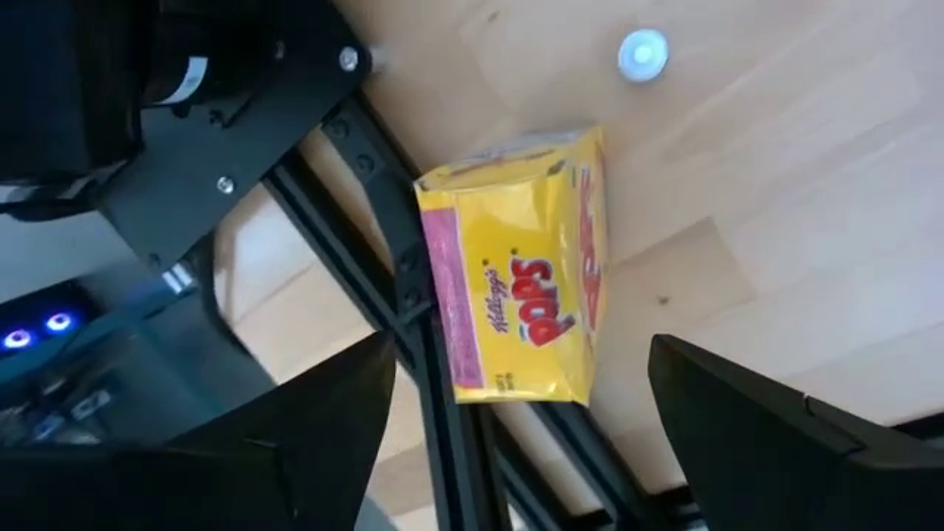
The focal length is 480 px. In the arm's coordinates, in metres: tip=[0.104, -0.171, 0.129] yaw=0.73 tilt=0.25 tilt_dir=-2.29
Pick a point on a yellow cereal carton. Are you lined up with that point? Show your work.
Yellow cereal carton: at (512, 201)
Going straight down, the gripper lands at: (532, 317)
Gap right in the picture ~ -0.006 m
Gap up in the picture ~ 0.031 m
Picture right, in the arm's axes = (cos(yaw), sin(yaw)) = (cos(0.73), sin(0.73)) = (0.745, 0.667)
Picture up, in the arm's axes = (-sin(yaw), cos(yaw)) = (-0.667, 0.745)
Move = gap right * picture right + gap up * picture up = -0.006 * (0.745, 0.667) + 0.031 * (-0.667, 0.745) = (-0.025, 0.019) m
New position = tip + move = (0.104, -0.171) + (-0.025, 0.019) = (0.079, -0.152) m
Length of the move = sqrt((-0.025)**2 + 0.019**2) = 0.031 m
Lined up (within 0.02 m)? 0.031 >= 0.02, so no
